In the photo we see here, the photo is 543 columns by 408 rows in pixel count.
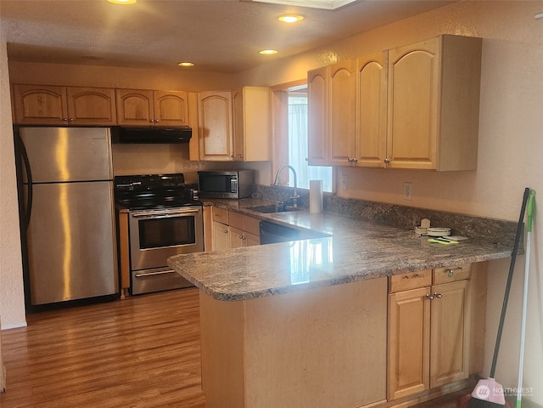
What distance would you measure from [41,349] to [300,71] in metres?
3.12

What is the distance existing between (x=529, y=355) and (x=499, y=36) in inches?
68.8

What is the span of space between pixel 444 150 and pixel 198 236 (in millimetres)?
2989

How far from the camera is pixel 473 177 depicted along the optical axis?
2.83 metres

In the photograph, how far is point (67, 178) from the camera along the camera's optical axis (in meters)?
4.26

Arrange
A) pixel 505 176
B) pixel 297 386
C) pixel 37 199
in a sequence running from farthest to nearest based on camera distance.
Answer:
pixel 37 199
pixel 505 176
pixel 297 386

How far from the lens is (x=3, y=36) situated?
358 cm

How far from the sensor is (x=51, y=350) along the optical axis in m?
3.45

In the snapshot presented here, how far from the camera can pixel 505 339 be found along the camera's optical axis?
8.79ft

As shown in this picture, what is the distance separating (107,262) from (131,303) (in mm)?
449

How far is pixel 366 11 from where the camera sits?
2.99 metres

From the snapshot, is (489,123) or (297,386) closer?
(297,386)

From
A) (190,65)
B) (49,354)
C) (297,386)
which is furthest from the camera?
(190,65)

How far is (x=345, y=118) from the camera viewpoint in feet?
10.8

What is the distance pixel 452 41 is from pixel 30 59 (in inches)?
150

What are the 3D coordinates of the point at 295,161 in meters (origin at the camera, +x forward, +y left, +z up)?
(5.16, -0.26, 0.46)

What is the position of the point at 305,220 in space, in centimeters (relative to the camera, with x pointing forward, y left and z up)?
(366, -26, -13)

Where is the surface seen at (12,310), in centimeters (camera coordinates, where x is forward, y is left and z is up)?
(390, 212, -87)

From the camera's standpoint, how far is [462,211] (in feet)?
9.51

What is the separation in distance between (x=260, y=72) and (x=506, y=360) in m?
3.60

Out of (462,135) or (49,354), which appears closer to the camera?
(462,135)

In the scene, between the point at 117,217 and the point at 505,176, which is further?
the point at 117,217

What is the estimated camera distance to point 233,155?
5051 millimetres
